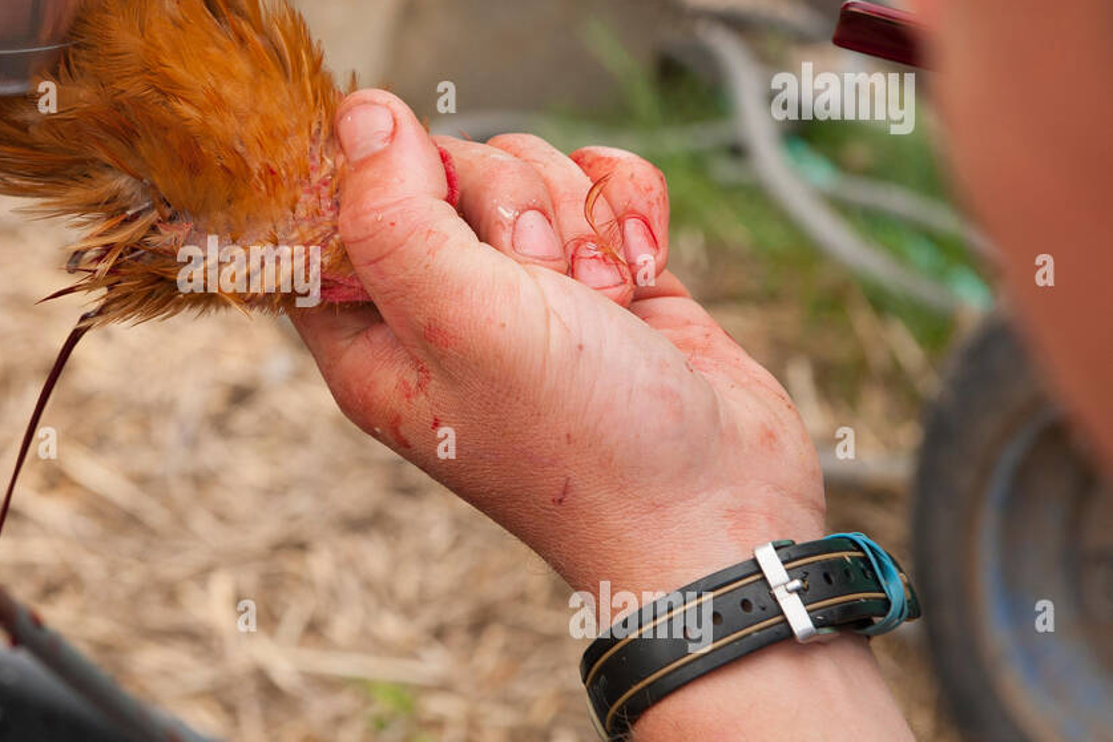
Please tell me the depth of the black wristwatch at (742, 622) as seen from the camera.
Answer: around 18.7 inches
